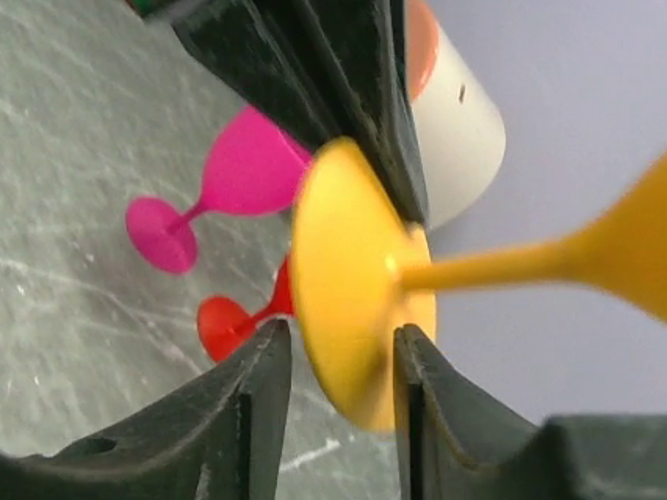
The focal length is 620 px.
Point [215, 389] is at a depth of 10 centimetres.
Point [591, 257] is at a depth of 13 centimetres.
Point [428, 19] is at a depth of 64 centimetres.
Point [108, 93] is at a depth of 57 centimetres.
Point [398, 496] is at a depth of 63 centimetres.
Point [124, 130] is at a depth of 57 centimetres.
